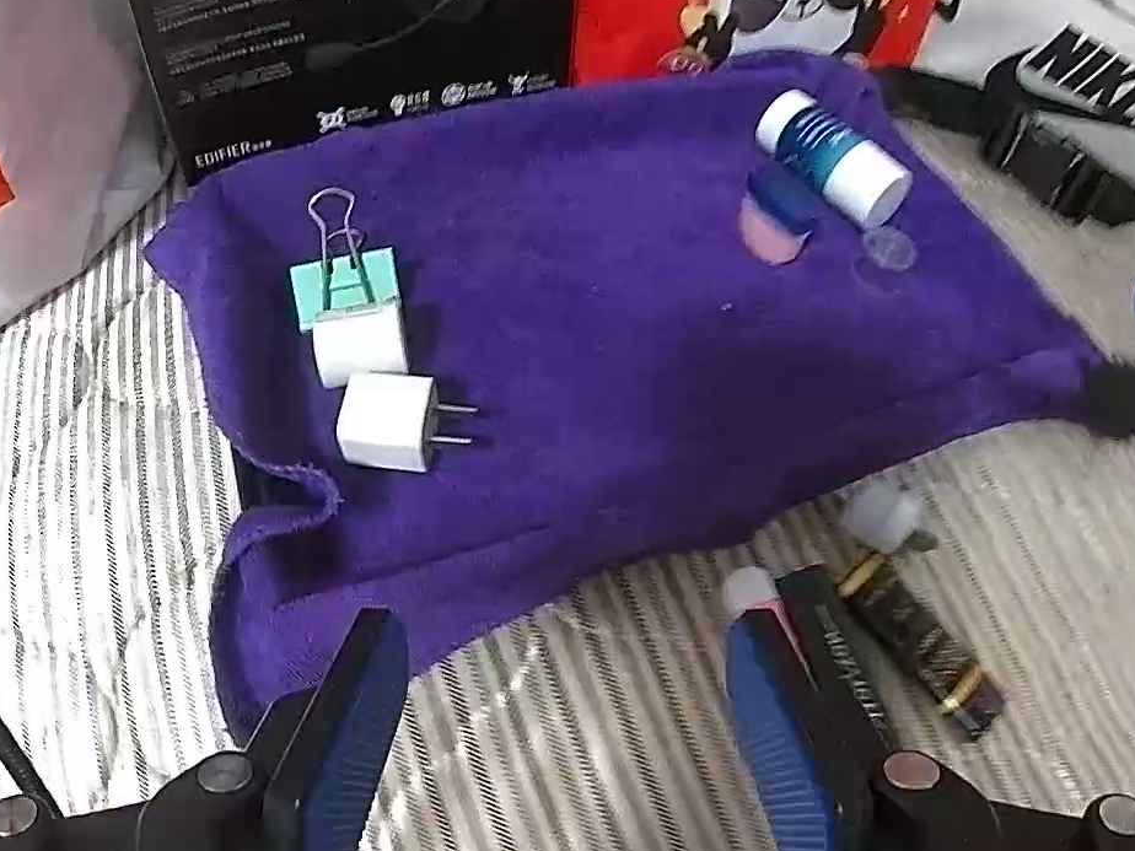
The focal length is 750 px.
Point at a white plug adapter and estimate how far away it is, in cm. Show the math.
Location: (392, 423)
Edges: (401, 471), (409, 374)
Size in pixels = √((409 − 401)² + (471 − 374)²) = 97 px
Physical size ≈ 3.2 cm
Depth = focal length × physical size / size in pixels = 750 × 3.2 / 97 = 24.7 cm
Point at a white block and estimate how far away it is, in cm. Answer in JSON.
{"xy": [360, 350], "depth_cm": 25.6}
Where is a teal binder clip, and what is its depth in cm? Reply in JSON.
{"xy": [339, 289], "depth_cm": 28.3}
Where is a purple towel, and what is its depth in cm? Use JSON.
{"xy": [640, 340], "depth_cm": 29.5}
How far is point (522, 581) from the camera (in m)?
0.22
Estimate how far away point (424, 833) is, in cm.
20.1
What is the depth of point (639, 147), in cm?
35.0
